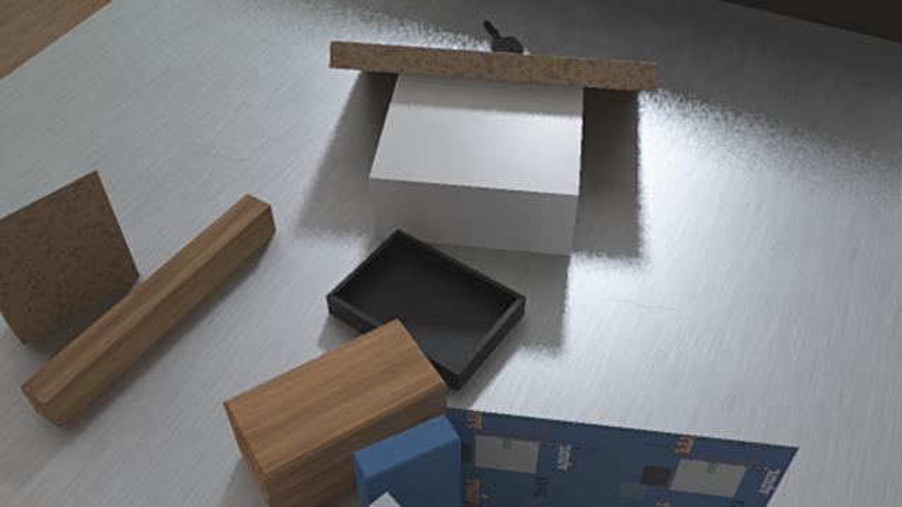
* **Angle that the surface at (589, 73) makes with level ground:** 55°
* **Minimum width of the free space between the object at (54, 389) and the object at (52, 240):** 2.1 centimeters
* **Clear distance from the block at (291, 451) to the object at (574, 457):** 1.1 centimeters
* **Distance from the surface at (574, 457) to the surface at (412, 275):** 15.1 centimeters
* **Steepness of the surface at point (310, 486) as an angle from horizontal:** 90°
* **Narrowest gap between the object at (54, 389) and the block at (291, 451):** 7.6 centimeters
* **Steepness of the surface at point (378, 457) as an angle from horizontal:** 0°
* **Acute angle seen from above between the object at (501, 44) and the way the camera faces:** 23°
